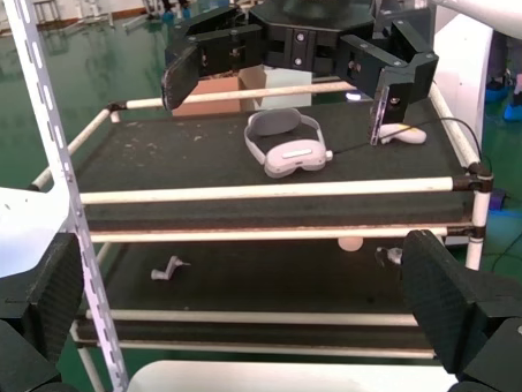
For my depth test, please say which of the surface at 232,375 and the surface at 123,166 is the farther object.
surface at 123,166
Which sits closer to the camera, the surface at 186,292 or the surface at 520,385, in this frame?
surface at 520,385
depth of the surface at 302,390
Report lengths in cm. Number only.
73.5
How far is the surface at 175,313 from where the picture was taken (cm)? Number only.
139.9
